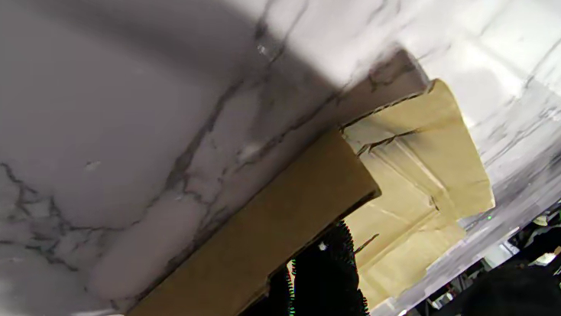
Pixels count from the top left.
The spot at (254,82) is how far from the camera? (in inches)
around 3.7 in
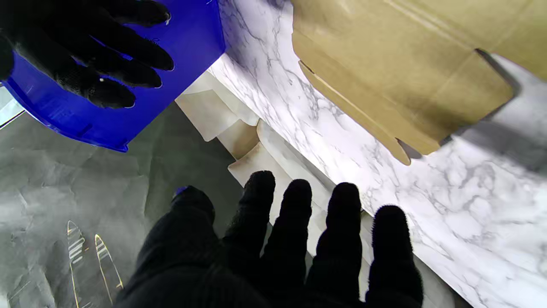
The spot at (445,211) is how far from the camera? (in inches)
around 9.2 in
